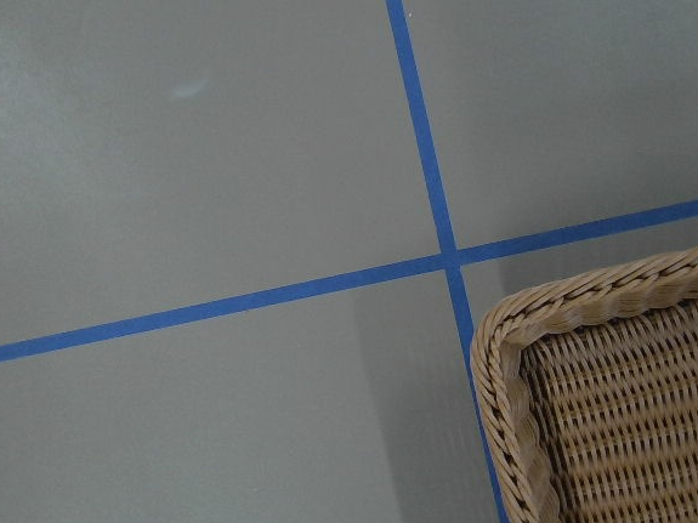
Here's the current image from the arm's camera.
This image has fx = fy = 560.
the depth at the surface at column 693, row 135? 14.1 inches.
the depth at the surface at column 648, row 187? 14.1 inches.
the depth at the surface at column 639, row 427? 13.3 inches.
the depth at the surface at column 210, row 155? 14.4 inches.
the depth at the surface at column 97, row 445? 14.2 inches.
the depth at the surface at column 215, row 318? 14.3 inches.
